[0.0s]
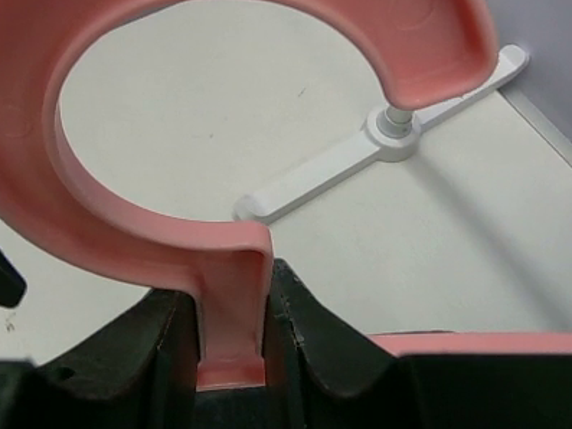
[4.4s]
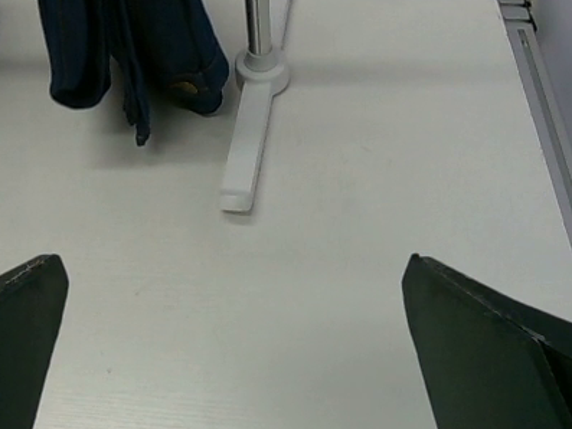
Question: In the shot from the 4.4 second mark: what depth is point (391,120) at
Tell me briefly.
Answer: The camera is 0.607 meters from point (391,120).

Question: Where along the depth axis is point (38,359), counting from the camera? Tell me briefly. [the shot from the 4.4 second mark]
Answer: Maybe 0.127 meters.

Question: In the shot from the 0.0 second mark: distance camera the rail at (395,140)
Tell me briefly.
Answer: Close to 0.582 meters.

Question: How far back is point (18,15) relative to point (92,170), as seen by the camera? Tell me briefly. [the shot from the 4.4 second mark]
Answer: About 0.116 meters further away.

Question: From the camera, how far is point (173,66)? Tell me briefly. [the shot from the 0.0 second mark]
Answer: About 0.634 meters.

